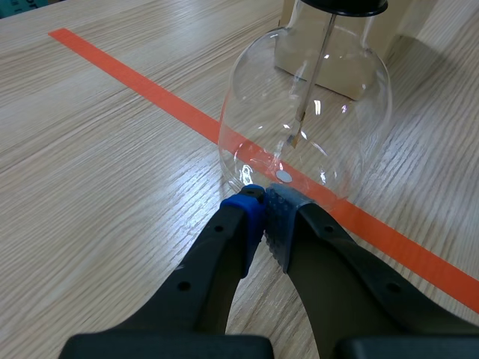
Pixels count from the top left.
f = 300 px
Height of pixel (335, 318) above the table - 6.3 cm
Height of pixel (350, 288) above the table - 7.8 cm
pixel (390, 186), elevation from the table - 0.0 cm
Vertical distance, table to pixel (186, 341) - 10.5 cm
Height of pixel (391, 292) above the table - 8.8 cm
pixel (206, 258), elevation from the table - 7.6 cm
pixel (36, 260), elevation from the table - 0.0 cm
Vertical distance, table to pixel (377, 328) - 8.4 cm
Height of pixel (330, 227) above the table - 6.9 cm
